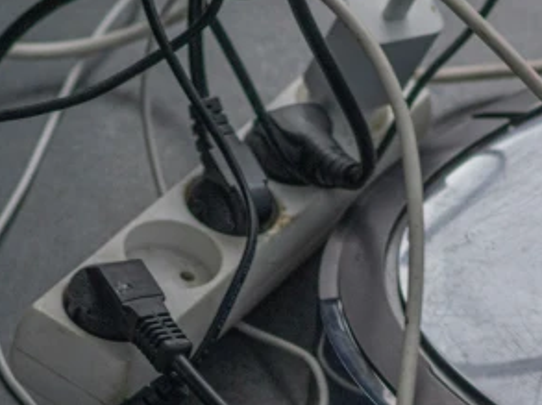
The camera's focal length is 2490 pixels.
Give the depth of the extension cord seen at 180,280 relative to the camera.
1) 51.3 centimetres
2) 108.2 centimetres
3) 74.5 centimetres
2
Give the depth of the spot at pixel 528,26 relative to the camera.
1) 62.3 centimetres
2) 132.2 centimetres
2
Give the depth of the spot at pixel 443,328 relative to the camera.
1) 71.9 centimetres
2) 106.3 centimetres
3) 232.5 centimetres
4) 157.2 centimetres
2
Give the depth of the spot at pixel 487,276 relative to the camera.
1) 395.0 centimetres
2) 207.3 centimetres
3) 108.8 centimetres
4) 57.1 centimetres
3
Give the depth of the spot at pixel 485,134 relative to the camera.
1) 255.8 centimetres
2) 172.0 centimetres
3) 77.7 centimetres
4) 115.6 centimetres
4
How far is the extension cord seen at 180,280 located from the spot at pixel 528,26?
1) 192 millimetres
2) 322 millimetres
2
